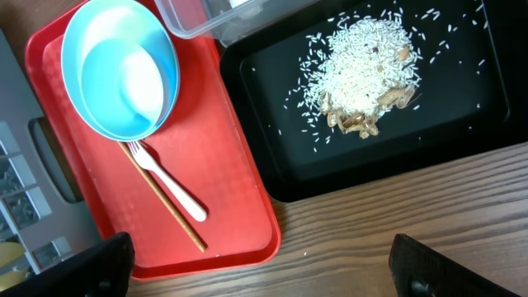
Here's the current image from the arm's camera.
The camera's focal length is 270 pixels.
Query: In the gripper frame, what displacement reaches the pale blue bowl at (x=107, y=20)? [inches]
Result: left 7.9 in; up 3.1 in; forward 12.0 in
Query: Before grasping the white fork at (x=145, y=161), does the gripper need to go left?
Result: yes
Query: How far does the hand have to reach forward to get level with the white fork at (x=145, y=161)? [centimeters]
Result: 26.9 cm
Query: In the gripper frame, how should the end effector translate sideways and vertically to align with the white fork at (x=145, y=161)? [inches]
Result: left 6.6 in; down 4.2 in
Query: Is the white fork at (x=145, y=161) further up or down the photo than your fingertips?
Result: up
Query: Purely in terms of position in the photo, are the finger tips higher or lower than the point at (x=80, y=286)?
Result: higher
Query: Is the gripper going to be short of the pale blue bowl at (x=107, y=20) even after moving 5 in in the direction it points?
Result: yes
